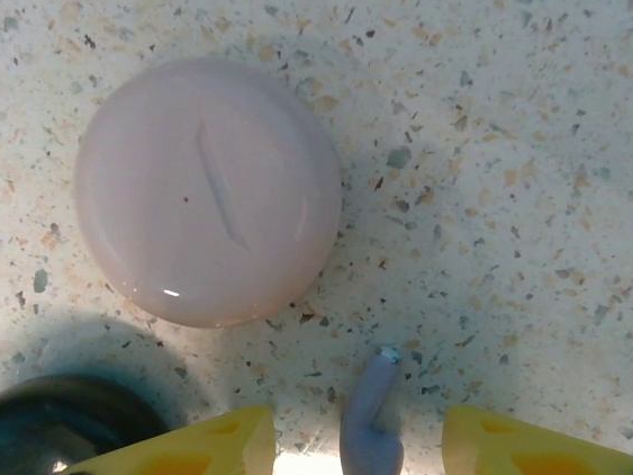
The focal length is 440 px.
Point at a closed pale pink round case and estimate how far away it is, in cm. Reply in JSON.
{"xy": [209, 191], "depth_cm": 7.6}
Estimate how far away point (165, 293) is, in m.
0.081
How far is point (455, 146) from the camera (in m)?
0.090
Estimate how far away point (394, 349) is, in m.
0.097
